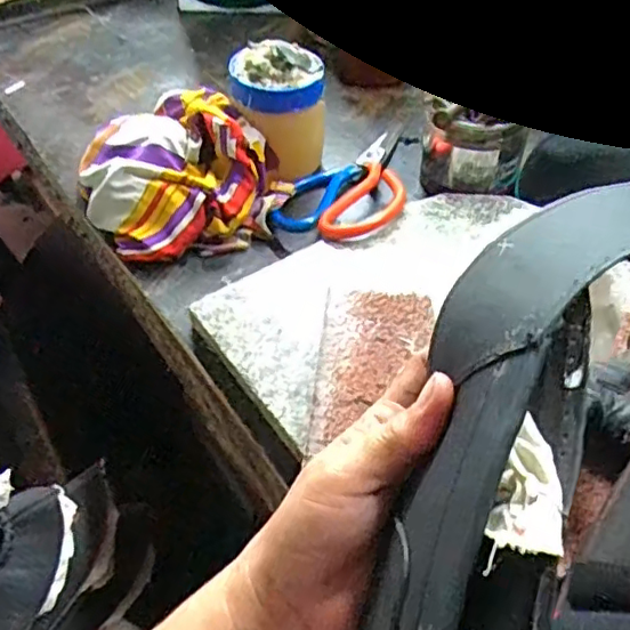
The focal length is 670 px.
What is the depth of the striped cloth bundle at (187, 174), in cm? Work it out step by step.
Opposite edges: (78, 183), (292, 184)
Real span across the line of sight ≈ 17.2 cm
Span in the image = √((292 − 78)² + (184 − 183)²) = 214 px
Depth = focal length × real span / span in the image = 670 × 17.2 / 214 = 53.9 cm
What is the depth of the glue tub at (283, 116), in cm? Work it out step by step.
Opposite edges: (279, 39), (280, 179)
Real span across the line of sight ≈ 11.5 cm
Span in the image = √((280 − 279)² + (179 − 39)²) = 140 px
Depth = focal length × real span / span in the image = 670 × 11.5 / 140 = 55.0 cm
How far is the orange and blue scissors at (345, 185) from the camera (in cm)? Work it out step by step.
Opposite edges: (268, 218), (403, 141)
Real span across the line of sight ≈ 12.5 cm
Span in the image = √((403 − 268)² + (218 − 141)²) = 155 px
Depth = focal length × real span / span in the image = 670 × 12.5 / 155 = 54.0 cm
